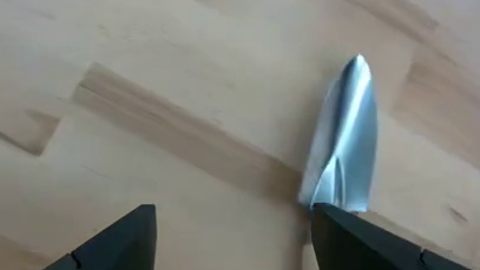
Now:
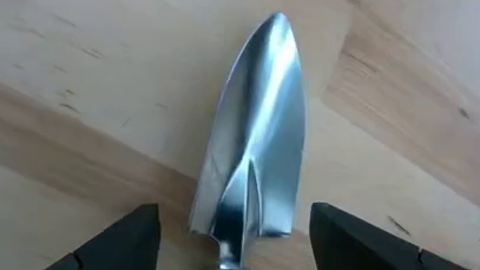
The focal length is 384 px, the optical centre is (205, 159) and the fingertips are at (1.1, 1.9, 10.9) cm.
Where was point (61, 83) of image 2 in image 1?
[212, 105]
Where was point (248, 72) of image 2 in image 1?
[334, 97]
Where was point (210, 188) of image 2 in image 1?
[311, 177]
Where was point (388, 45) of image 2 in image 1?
[447, 71]
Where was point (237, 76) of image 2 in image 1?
[327, 99]
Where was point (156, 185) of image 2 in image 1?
[272, 174]
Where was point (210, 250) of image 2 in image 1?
[307, 220]
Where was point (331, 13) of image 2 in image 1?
[398, 48]
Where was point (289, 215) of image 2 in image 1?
[366, 198]
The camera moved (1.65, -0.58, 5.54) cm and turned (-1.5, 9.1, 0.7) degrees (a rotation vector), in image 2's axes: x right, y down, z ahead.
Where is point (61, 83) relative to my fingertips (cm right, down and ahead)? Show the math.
In image 1: (212, 105)
Lens distortion: small
Without the rotation = (212, 105) rotated by (1.5, -9.1, -0.7) degrees = (150, 94)
Shift in x = 150 - 61 = 89 px
Pixels from centre = 150 - 205 = -55 px
Depth = (focal length * move right - pixels from centre * move ahead) / shift = (384 * 1.65 - (-55) * 5.54) / 89 = (633.6 - (-304.7)) / 89 = 938.3 / 89 = 10.5 cm
Right of the camera = (x - centre x) * depth / focal length = (61 - 205) * 10.5 / 384 = -3.9 cm
Down from the camera = (y - centre y) * depth / focal length = (83 - 159) * 10.5 / 384 = -2.1 cm
From the fingertips = (right, down, depth) - fingertips = (-3.9, -2.1, 10.5) - (1.1, 1.9, 10.9) = (-5.0, -4.0, -0.4) cm
Between the fingers? no
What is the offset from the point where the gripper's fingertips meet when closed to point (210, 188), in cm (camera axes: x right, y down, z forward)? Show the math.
In image 1: (311, 177)
Lens distortion: small
Without the rotation = (311, 177) rotated by (1.5, -9.1, -0.7) degrees = (248, 166)
Shift in x = 248 - 210 = 38 px
Pixels from centre = 248 - 205 = 43 px
Depth = (focal length * move right - pixels from centre * move ahead) / shift = (384 * 1.65 - 43 * 5.54) / 38 = (633.6 - 238.22) / 38 = 395.38 / 38 = 10.4 cm
Right of the camera = (x - centre x) * depth / focal length = (210 - 205) * 10.4 / 384 = 0.1 cm
Down from the camera = (y - centre y) * depth / focal length = (188 - 159) * 10.4 / 384 = 0.8 cm
From the fingertips = (right, down, depth) - fingertips = (0.1, 0.8, 10.4) - (1.1, 1.9, 10.9) = (-1.0, -1.1, -0.5) cm
Between the fingers? maybe
